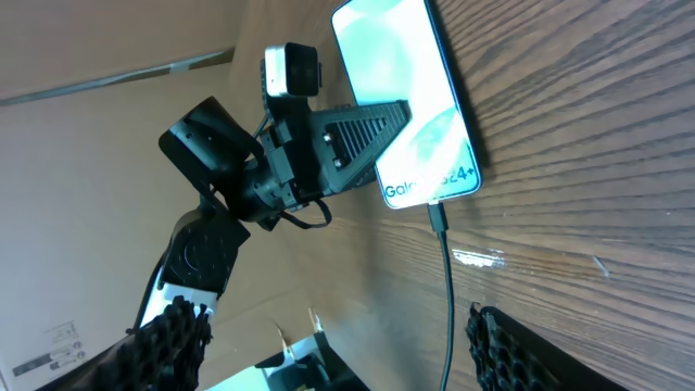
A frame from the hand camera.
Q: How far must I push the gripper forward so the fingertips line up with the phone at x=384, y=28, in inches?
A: Approximately 8.4 in.
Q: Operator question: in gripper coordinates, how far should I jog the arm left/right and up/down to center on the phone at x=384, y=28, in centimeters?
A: Go 2.8 cm right and 7.5 cm up.
